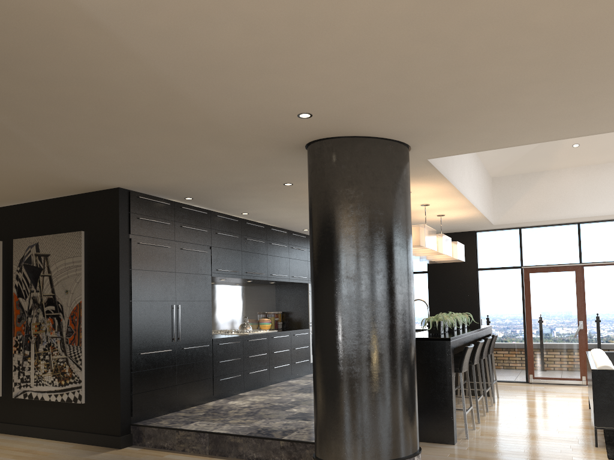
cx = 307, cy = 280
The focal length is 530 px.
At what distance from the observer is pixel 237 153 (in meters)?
4.49

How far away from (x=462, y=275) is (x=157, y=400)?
6071 mm

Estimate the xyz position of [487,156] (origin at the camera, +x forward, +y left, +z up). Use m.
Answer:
(7.86, -2.68, 1.84)

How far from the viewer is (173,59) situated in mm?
2796

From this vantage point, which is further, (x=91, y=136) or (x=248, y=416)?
(x=248, y=416)

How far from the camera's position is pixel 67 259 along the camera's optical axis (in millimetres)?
5868

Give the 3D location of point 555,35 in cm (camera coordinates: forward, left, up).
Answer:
(264, -124, 123)

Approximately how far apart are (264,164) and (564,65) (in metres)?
2.64

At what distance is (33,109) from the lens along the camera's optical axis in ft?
11.2

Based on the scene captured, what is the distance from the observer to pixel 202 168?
494 cm

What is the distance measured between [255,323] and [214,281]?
1.40 m

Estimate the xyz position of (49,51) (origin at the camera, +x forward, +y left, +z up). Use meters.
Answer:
(2.67, 1.30, 1.16)

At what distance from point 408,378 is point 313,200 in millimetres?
1602

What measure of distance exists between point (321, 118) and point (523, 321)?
6.91 metres

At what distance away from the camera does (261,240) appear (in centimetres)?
813

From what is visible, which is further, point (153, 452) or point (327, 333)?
point (153, 452)

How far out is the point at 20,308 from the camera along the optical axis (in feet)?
20.3

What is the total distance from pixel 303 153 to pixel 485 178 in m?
4.80

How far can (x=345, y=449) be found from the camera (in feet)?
13.2

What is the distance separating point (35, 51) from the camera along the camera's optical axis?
2.67 metres

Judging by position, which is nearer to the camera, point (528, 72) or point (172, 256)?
point (528, 72)

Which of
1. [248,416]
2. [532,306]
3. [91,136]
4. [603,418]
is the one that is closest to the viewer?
[91,136]

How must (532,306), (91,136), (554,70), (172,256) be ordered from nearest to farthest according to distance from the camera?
(554,70)
(91,136)
(172,256)
(532,306)
